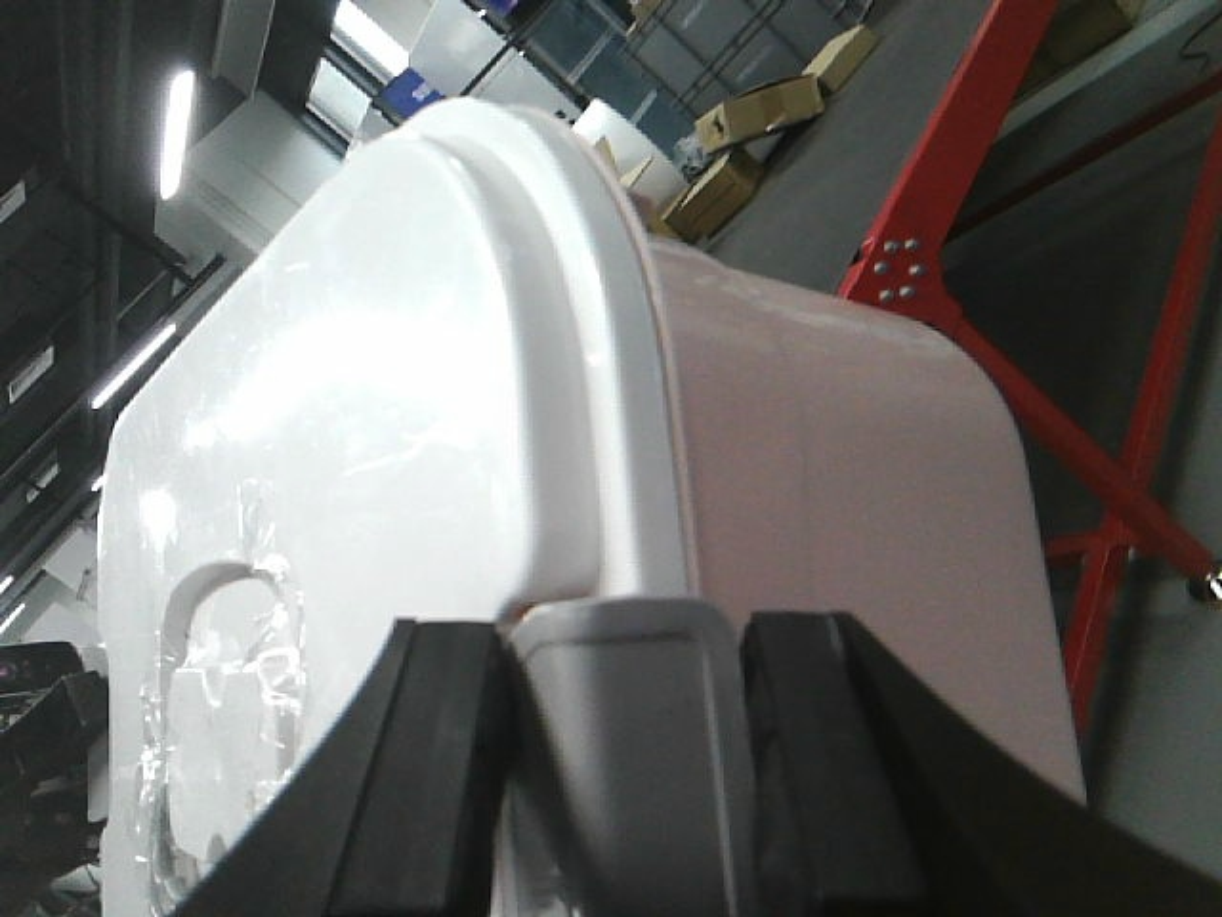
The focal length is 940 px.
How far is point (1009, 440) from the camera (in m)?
0.27
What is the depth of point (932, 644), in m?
0.22
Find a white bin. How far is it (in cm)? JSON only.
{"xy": [472, 402], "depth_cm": 14.5}
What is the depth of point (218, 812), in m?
0.20
